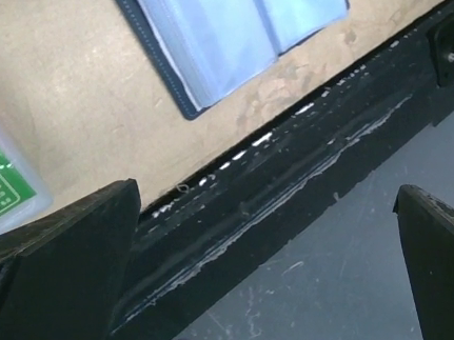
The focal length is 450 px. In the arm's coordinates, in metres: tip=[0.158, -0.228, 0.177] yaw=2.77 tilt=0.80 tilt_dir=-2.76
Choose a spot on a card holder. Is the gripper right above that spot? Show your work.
Card holder: pixel (222, 5)
Spot straight below the gripper: (110, 83)
Offset right in the image ~ 0.071 m
Offset up in the image ~ 0.044 m
Image right, in the arm's axes = (cos(yaw), sin(yaw)) = (cos(2.77), sin(2.77)) = (-0.932, 0.363)
Image up, in the arm's axes = (-sin(yaw), cos(yaw)) = (-0.363, -0.932)
Move = offset right * image right + offset up * image up = 0.071 * (-0.932, 0.363) + 0.044 * (-0.363, -0.932) = (-0.082, -0.015) m
New position = tip + move = (0.158, -0.228) + (-0.082, -0.015) = (0.076, -0.243) m
Length of the move = sqrt((-0.082)**2 + (-0.015)**2) = 0.083 m
Lined up (within 0.02 m)? 0.083 >= 0.02, so no
